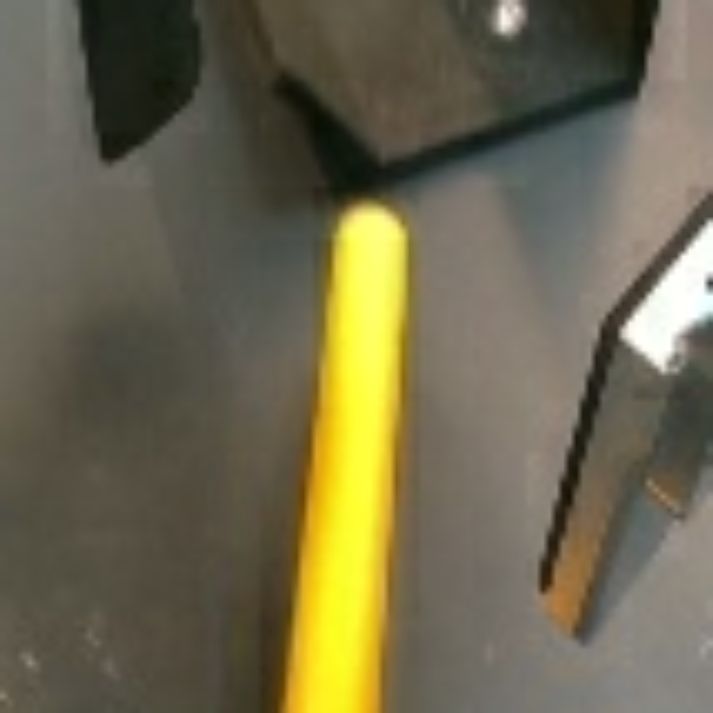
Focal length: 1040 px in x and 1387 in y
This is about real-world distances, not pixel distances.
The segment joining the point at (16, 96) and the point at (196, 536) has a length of 0.127m.
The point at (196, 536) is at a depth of 0.224m.
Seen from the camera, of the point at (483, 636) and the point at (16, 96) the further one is the point at (16, 96).
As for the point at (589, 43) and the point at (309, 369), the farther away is the point at (589, 43).
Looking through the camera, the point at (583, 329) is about 0.254m away.
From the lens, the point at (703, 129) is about 0.289m away.
